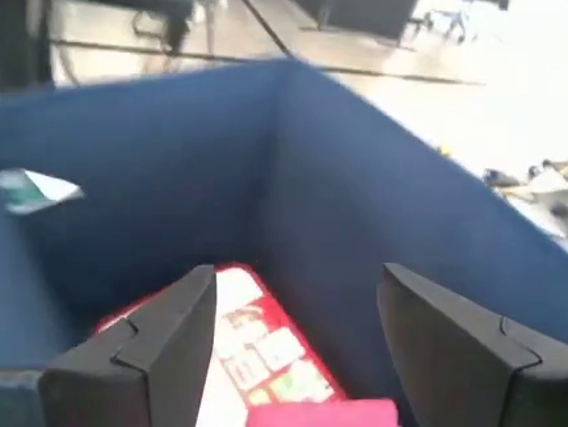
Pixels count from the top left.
[INFO] nearer the camera, pixel (517, 95) or pixel (238, 151): Pixel (238, 151).
[INFO] lens-to-first-aid case at (261, 348) distance: 348 mm.
[INFO] pixel (93, 302) depth estimate: 361 mm.
[INFO] 3D dist pixel (238, 151) to pixel (151, 100): 99 mm.
[INFO] farther target (pixel (556, 24), pixel (324, 89)): Pixel (556, 24).
[INFO] pixel (291, 151) observed depth: 390 mm.
